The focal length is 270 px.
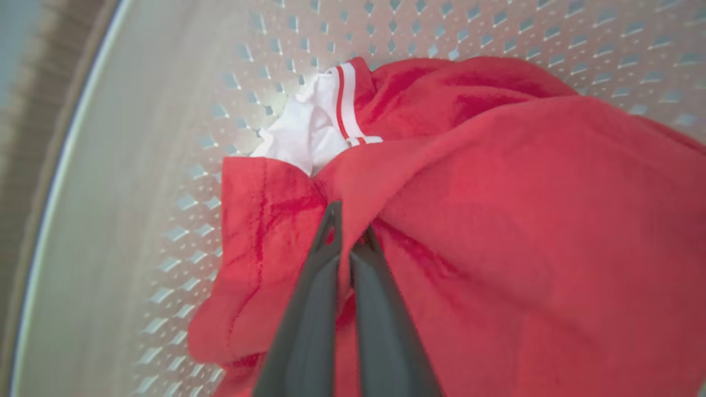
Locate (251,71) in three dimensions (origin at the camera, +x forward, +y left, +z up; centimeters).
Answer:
(12.6, 4.8, 5.6)

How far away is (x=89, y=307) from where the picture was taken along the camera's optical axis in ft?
0.291

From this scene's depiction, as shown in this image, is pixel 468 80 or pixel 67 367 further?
pixel 468 80

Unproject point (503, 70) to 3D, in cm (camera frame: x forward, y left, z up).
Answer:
(14.4, -8.2, 6.5)

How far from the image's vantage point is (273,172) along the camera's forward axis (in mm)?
135

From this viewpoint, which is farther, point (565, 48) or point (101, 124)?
point (565, 48)

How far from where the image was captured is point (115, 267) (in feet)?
0.312

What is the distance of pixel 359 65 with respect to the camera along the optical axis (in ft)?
0.525

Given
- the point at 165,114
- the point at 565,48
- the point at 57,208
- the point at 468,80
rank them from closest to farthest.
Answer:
the point at 57,208, the point at 165,114, the point at 565,48, the point at 468,80

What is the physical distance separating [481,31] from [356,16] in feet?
0.206

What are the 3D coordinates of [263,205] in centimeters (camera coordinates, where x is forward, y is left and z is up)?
(13.6, 4.5, -0.7)

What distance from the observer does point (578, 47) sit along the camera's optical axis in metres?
0.118

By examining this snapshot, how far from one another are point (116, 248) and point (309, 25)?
0.419ft

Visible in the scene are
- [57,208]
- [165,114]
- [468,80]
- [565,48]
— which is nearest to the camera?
[57,208]

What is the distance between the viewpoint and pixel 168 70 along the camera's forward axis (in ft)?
0.300

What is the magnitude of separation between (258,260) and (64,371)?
0.077 meters

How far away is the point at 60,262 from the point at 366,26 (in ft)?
0.519

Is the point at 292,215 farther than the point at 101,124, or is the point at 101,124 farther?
the point at 292,215

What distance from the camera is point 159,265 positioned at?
11.4 centimetres

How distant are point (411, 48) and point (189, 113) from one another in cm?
12.1

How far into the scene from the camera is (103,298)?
0.305 feet

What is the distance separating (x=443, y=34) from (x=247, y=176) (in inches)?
4.90

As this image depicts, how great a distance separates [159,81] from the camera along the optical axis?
0.297 feet
